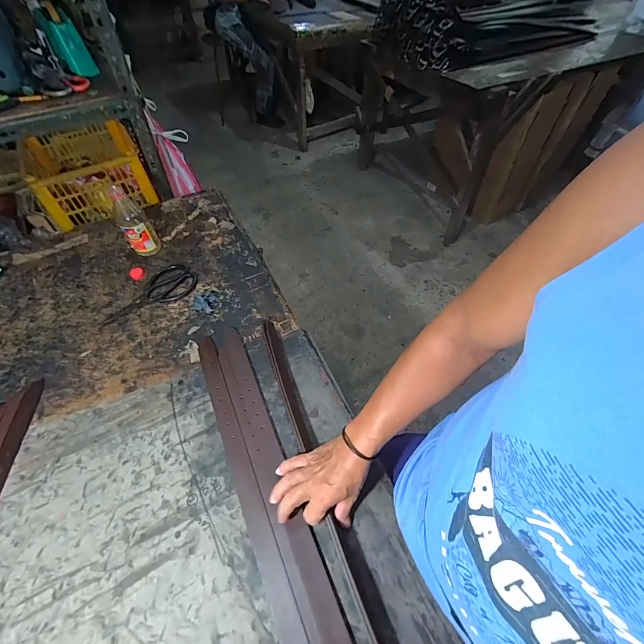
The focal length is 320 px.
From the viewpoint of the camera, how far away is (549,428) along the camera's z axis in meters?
0.18

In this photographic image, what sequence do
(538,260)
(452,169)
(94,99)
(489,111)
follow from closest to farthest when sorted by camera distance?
(538,260) → (94,99) → (489,111) → (452,169)

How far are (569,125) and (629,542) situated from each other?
2.71 meters

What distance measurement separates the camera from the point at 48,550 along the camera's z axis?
1.529ft

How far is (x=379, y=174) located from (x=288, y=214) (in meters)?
0.84

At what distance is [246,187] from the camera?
2.29 meters

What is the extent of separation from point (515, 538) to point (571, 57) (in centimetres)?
247.2

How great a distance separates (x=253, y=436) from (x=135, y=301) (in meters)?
0.43

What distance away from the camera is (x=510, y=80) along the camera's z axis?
1507 millimetres

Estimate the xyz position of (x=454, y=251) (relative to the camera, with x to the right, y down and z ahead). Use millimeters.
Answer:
(850, -453, 2061)

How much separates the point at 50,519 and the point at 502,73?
2.21 meters

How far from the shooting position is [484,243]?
2126 millimetres

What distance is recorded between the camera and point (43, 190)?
2.841ft

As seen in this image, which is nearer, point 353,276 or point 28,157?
point 28,157

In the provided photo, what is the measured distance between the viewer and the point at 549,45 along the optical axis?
1698 mm

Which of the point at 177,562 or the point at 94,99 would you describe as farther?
the point at 94,99

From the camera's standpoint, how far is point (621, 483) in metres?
0.15

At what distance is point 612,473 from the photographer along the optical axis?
0.16 m

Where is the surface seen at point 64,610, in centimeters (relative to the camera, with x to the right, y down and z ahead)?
(-34.2, 38.4, 42.7)

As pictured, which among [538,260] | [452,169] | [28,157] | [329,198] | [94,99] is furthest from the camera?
[329,198]

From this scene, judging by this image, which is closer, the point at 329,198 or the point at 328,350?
the point at 328,350

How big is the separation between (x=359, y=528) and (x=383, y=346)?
1179 millimetres

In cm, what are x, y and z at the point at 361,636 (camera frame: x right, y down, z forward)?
(4.9, 39.5, 40.4)
